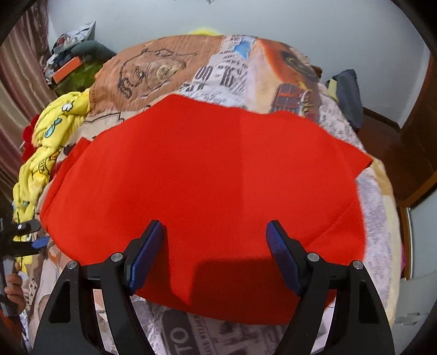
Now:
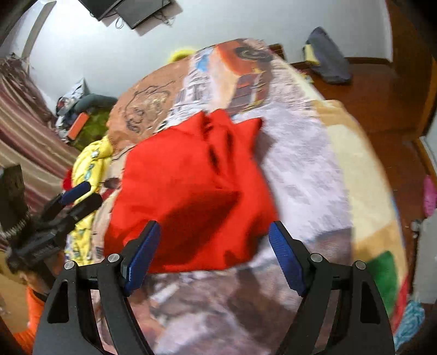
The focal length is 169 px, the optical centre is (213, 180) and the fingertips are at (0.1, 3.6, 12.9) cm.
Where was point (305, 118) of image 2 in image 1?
[366, 176]
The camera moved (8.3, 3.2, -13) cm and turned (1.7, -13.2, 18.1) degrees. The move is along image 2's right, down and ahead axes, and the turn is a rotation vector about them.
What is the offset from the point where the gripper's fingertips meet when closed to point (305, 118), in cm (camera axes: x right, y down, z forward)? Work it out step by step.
Match in image 1: (366, 176)
Lens distortion: too large to triangulate
Estimated depth ≈ 24.5 cm
Right of the camera ≈ 15.8 cm
Down from the camera ≈ -10.6 cm
Offset = (right, down, depth) - fingertips = (15.8, -10.6, 24.5) - (0.1, 3.6, 12.9) = (15.7, -14.2, 11.6) cm
Between the fingers? no
